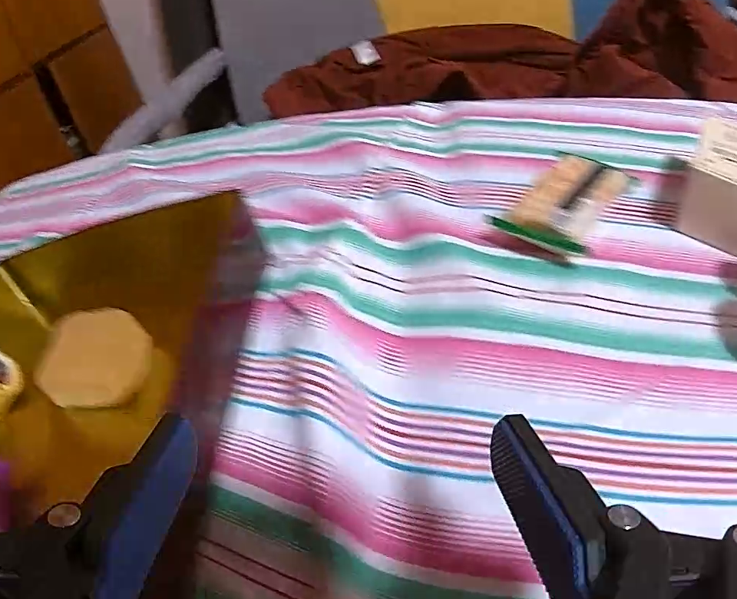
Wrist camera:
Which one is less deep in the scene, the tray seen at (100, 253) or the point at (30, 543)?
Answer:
Out of the tray seen at (100, 253) and the point at (30, 543), closest to the camera is the point at (30, 543).
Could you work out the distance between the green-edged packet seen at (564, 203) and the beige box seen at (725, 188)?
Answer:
Going straight from the green-edged packet seen at (564, 203) to the beige box seen at (725, 188) covers 105 mm.
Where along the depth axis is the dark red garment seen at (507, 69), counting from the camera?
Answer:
The photo places the dark red garment seen at (507, 69) at a depth of 752 mm.
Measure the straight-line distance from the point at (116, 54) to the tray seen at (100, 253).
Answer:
The actual distance between the point at (116, 54) and the tray seen at (100, 253) is close to 1255 mm.
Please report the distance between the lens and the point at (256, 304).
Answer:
The point at (256, 304) has a depth from the camera of 275 mm.
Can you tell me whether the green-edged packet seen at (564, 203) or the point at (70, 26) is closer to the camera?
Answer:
Of the point at (70, 26) and the green-edged packet seen at (564, 203), the one nearer the lens is the green-edged packet seen at (564, 203).
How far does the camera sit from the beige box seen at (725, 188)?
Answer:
The camera sees the beige box seen at (725, 188) at a depth of 211 mm.
